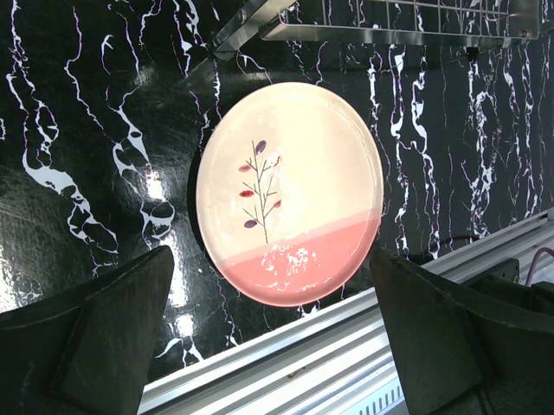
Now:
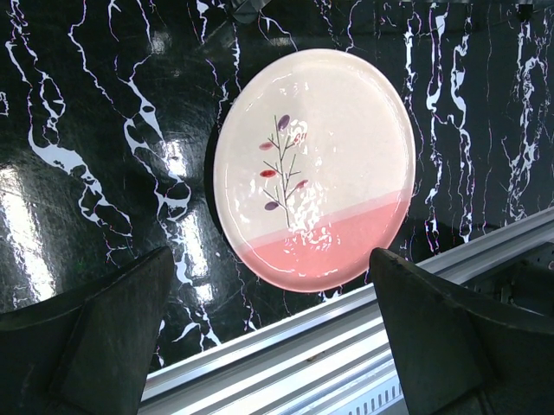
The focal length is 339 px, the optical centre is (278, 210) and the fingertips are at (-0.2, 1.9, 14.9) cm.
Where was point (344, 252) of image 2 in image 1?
[320, 267]
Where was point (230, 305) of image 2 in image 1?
[212, 320]
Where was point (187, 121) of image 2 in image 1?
[171, 146]
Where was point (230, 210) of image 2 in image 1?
[212, 228]
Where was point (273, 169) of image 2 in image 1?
[251, 190]
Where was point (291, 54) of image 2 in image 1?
[266, 86]
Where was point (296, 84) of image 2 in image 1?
[271, 113]
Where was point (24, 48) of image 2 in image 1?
[23, 80]
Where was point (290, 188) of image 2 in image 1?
[268, 208]
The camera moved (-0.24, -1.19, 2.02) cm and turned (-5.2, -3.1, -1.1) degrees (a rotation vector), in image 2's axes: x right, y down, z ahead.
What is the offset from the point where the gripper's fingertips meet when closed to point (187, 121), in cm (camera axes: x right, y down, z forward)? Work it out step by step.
Match in image 1: (171, 146)
Lens distortion: small
Without the rotation = (171, 146) rotated by (5.2, 3.1, 1.1) degrees = (190, 113)
Parallax in y = 113 - 121 = -8 px, too small to triangulate
Estimated depth ~ 24.6 cm
Right of the camera = (x - centre x) * depth / focal length = (187 - 278) * 24.6 / 339 = -6.6 cm
Down from the camera = (y - centre y) * depth / focal length = (121 - 210) * 24.6 / 339 = -6.5 cm
From the fingertips = (right, down, depth) - fingertips = (-6.6, -6.5, 24.6) - (-0.2, 1.9, 14.9) = (-6.4, -8.4, 9.7) cm
Between the fingers? no
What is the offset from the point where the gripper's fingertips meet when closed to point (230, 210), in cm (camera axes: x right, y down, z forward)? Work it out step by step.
Match in image 1: (212, 228)
Lens distortion: small
Without the rotation = (212, 228) rotated by (5.2, 3.1, 1.1) degrees = (231, 196)
Parallax in y = 196 - 210 = -14 px
Pixels from centre = 196 - 210 = -14 px
Depth = (focal length * move down - pixels from centre * move ahead) / parallax = (339 * (-1.19) - (-14) * 2.02) / (-14) = (-403.41 - (-28.28)) / (-14) = -375.13 / (-14) = 26.8 cm
Right of the camera = (x - centre x) * depth / focal length = (230 - 278) * 26.8 / 339 = -3.8 cm
Down from the camera = (y - centre y) * depth / focal length = (210 - 210) * 26.8 / 339 = 0.0 cm
From the fingertips = (right, down, depth) - fingertips = (-3.8, 0.0, 26.8) - (-0.2, 1.9, 14.9) = (-3.6, -1.9, 11.9) cm
Between the fingers? no
